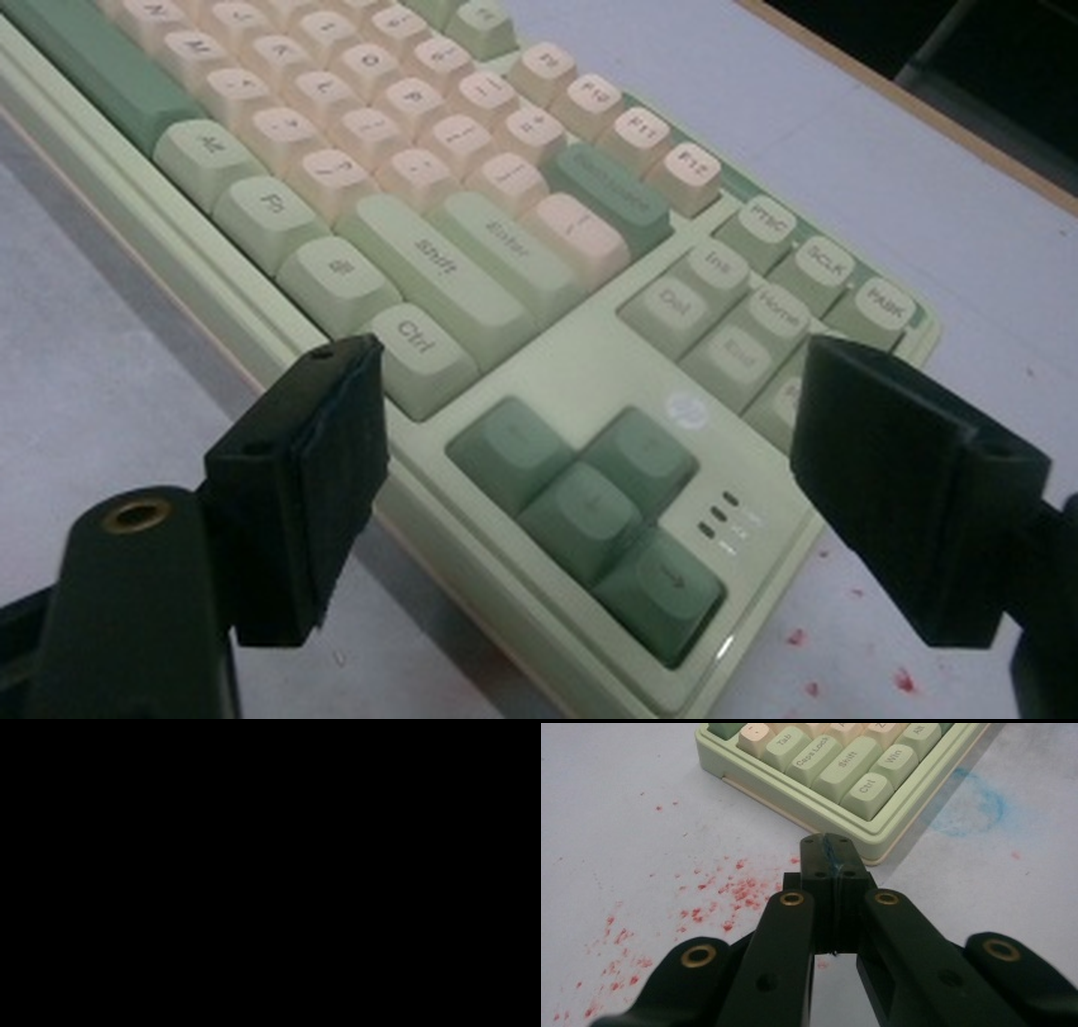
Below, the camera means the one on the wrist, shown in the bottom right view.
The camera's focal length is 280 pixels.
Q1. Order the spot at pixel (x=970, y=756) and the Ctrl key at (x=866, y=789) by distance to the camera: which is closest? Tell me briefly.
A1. The Ctrl key at (x=866, y=789).

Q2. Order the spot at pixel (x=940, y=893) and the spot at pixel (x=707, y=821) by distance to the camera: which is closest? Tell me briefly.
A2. The spot at pixel (x=940, y=893).

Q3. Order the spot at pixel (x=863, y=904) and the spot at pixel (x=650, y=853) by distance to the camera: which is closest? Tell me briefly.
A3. The spot at pixel (x=863, y=904).

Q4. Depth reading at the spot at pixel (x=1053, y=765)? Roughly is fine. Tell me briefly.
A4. The depth is 155 millimeters.

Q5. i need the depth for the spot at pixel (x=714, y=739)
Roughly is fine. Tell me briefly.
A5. It's 168 millimeters away.

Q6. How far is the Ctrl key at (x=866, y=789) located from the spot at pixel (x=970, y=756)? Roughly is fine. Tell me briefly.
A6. It's about 85 millimeters.

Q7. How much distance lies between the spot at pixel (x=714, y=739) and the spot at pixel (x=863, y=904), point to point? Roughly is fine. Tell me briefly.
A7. About 148 millimeters.

